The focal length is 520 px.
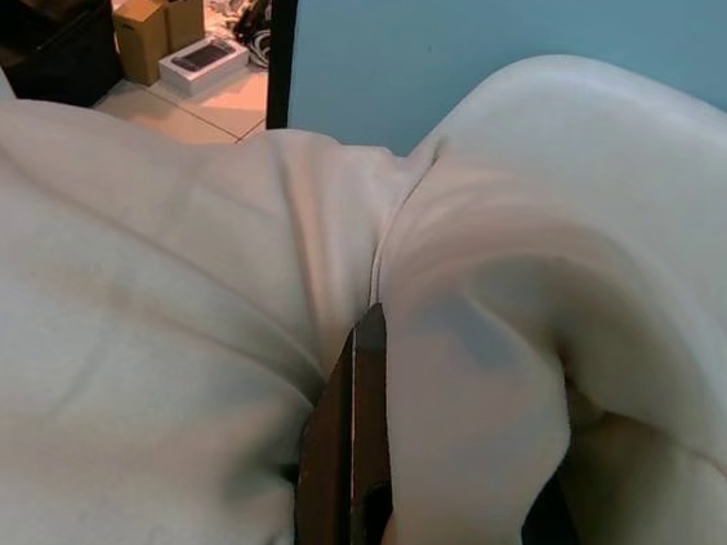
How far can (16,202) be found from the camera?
83mm

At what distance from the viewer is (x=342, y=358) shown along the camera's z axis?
2.85 inches

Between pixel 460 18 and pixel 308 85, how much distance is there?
14.1 cm

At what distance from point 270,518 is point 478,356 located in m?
0.034

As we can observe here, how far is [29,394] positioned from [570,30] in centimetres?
31.6

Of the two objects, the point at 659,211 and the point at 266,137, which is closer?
the point at 266,137

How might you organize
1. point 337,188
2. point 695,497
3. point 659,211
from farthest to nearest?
point 659,211, point 337,188, point 695,497

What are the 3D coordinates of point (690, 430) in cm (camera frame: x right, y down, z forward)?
(3.8, 1.8, 6.2)

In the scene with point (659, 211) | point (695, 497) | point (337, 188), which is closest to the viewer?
point (695, 497)

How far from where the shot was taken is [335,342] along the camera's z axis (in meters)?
0.103

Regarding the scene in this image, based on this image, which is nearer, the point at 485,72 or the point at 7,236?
the point at 7,236

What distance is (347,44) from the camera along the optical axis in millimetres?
372

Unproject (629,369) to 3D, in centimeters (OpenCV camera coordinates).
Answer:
(3.2, 1.2, 6.4)

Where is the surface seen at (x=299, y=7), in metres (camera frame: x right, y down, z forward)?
(-0.046, -0.190, 0.371)

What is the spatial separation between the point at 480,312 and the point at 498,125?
276 mm

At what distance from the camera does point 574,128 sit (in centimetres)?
29.9

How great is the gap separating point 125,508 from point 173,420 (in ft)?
0.038

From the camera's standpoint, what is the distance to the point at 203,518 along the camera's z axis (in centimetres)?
6.5

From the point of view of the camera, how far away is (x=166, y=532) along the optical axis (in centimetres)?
6.4

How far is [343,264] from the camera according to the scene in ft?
0.369

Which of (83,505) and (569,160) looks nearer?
(83,505)

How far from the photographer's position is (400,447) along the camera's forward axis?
2.48 inches
